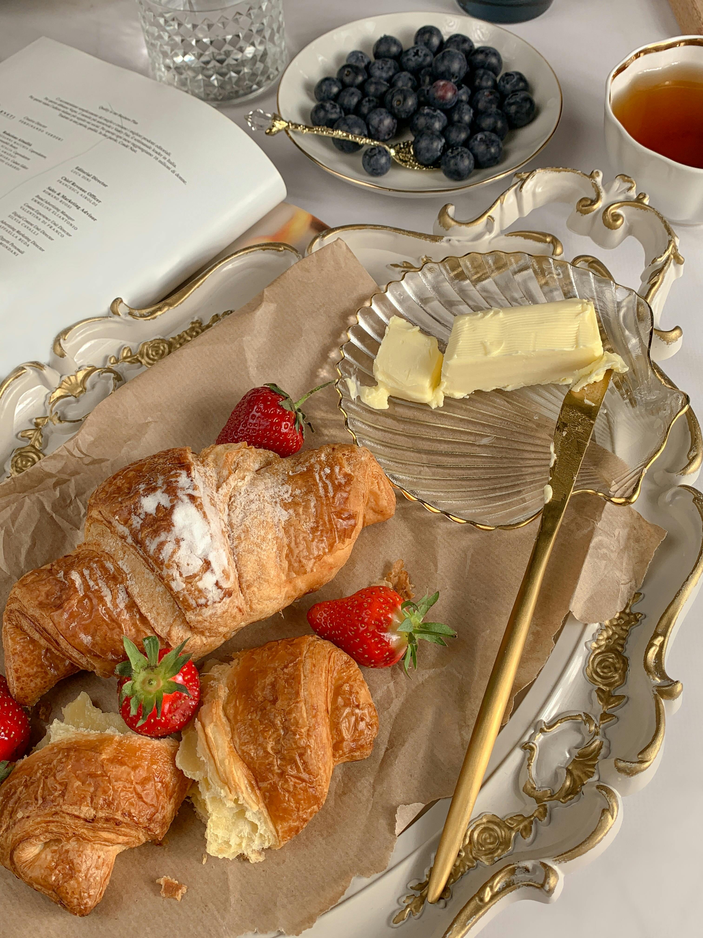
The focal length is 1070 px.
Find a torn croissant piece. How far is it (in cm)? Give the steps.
Pixel: (274, 742)
Opposite edges: (208, 851), (332, 644)
Size in pixels = sqrt((332 - 208)**2 + (851 - 644)**2) = 241 px
Real size ~ 8.9 cm
Depth = focal length * real size / size in pixels = 1070 * 8.9 / 241 = 39.5 cm
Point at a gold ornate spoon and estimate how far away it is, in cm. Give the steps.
Pixel: (287, 125)
Opposite edges: (247, 115), (433, 168)
Size in pixels = sqrt((433 - 247)**2 + (168 - 115)**2) = 193 px
Real size ~ 9.8 cm
Depth = focal length * real size / size in pixels = 1070 * 9.8 / 193 = 54.3 cm
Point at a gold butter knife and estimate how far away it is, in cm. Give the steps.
Pixel: (517, 623)
Opposite edges: (431, 900), (607, 371)
Size in pixels = sqrt((607 - 431)**2 + (900 - 371)**2) = 558 px
Real size ~ 21.8 cm
Depth = focal length * real size / size in pixels = 1070 * 21.8 / 558 = 41.8 cm
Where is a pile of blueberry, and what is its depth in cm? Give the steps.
Pixel: (426, 101)
Opposite edges: (316, 98), (535, 107)
Size in pixels = sqrt((535 - 316)**2 + (107 - 98)**2) = 219 px
Real size ~ 11.3 cm
Depth = focal length * real size / size in pixels = 1070 * 11.3 / 219 = 55.2 cm
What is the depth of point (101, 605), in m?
0.410
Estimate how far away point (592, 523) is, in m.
0.446
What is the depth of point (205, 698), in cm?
40.8
